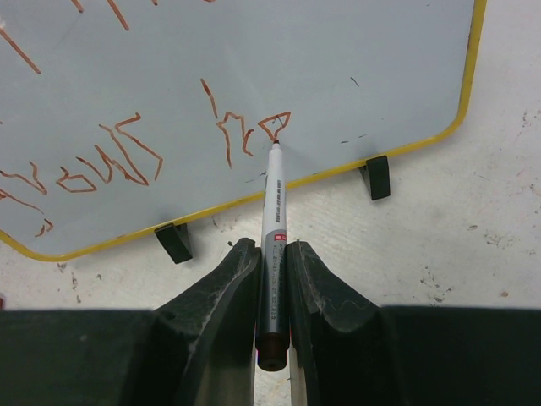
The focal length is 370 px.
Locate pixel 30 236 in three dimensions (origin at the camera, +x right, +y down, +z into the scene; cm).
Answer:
(-15.2, 2.1, 23.4)

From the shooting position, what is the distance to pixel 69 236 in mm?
243

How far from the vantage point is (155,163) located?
208 millimetres

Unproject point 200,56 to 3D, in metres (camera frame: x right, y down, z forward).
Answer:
(-0.031, -0.066, 0.166)

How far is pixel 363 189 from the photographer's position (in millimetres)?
257

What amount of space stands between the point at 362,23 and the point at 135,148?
130 millimetres

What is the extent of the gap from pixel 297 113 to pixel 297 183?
0.053m

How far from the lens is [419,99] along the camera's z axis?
0.655ft

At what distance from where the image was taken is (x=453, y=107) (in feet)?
0.680

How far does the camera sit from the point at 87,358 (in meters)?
0.030

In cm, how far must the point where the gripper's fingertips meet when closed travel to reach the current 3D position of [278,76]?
8.5

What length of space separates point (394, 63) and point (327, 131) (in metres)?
0.049

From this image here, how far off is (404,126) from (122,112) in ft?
0.505

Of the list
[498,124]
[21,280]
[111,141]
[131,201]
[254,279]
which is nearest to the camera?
[254,279]

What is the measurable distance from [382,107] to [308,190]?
84mm

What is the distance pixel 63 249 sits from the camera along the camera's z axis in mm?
251

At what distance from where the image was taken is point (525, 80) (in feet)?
0.833

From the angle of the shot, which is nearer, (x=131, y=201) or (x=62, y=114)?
(x=62, y=114)

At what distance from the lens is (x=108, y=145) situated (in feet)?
0.640

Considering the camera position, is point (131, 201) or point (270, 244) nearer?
point (270, 244)

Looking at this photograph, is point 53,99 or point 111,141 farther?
point 111,141

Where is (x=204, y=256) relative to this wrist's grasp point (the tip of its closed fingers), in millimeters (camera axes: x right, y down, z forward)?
(-49, 21, 117)

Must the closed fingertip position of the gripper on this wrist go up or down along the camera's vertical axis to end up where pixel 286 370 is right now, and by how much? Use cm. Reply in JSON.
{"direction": "down", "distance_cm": 9.2}

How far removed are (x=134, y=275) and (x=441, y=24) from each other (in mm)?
249

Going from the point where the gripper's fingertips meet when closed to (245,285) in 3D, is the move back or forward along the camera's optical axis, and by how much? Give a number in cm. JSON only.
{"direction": "back", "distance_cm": 5.5}

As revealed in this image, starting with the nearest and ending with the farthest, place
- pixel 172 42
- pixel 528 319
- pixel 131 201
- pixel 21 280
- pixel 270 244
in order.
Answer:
pixel 528 319 < pixel 270 244 < pixel 172 42 < pixel 131 201 < pixel 21 280

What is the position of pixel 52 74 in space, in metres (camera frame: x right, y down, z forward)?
(-0.096, -0.057, 0.163)
